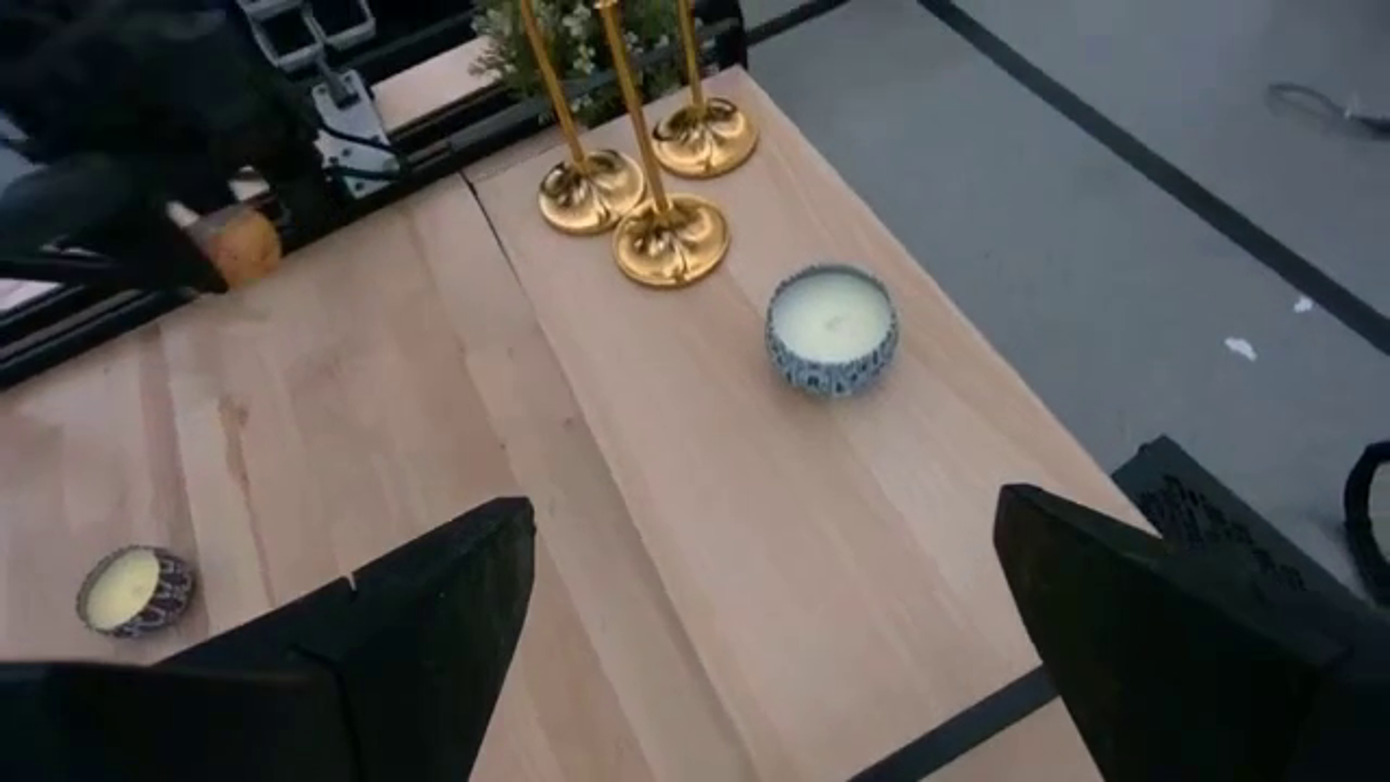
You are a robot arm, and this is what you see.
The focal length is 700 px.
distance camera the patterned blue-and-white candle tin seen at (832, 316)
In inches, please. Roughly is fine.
13 inches
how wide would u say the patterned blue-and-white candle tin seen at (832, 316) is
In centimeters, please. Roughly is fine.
6 centimeters
